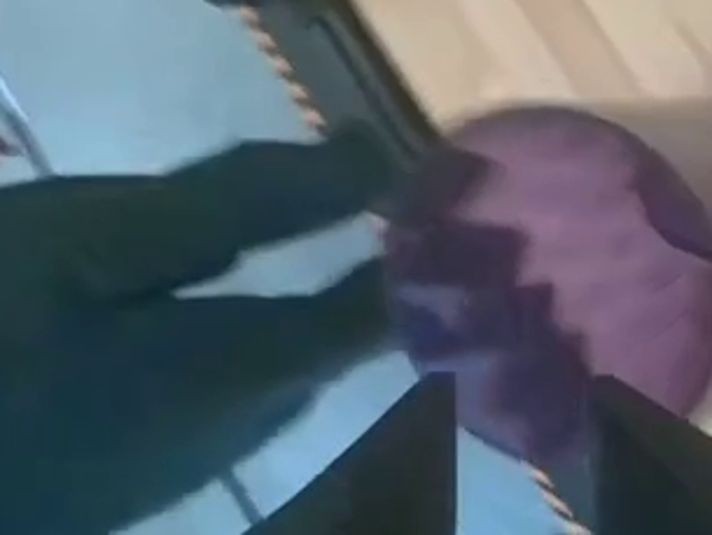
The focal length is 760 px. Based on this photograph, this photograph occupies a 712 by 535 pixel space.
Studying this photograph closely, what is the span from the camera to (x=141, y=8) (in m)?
1.69

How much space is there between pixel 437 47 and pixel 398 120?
0.04 m

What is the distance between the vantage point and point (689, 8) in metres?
0.27

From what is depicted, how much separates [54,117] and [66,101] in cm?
8.0

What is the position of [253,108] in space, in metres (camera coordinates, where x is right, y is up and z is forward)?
(-0.196, 0.313, 1.550)

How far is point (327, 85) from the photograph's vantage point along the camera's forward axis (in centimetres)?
38.9

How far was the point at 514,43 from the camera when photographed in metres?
0.33

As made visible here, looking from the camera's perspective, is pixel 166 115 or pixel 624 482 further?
pixel 166 115

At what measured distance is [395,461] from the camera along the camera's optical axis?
74 millimetres

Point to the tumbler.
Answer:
[570,302]

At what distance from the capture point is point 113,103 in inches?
72.82

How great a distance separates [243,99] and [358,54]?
123.0cm

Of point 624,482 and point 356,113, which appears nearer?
point 624,482

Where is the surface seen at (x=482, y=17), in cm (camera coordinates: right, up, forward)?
(5.6, 11.0, 33.3)

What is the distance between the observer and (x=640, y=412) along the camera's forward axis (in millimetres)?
85

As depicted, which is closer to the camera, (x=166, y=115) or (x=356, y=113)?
(x=356, y=113)

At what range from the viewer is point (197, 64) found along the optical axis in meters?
1.62

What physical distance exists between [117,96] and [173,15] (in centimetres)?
29.2
